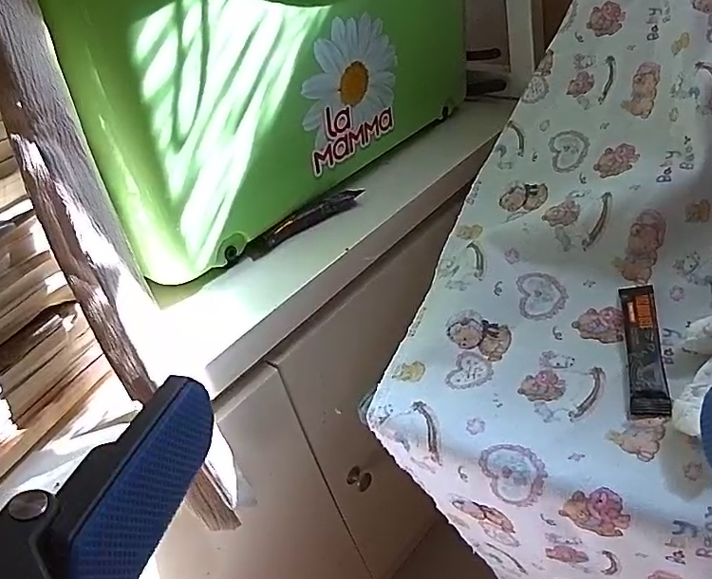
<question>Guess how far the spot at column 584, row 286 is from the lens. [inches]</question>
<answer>13.7</answer>
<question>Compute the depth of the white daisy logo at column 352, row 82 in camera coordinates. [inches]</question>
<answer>17.2</answer>
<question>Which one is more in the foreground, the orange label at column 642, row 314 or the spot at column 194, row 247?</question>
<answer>orange label at column 642, row 314</answer>
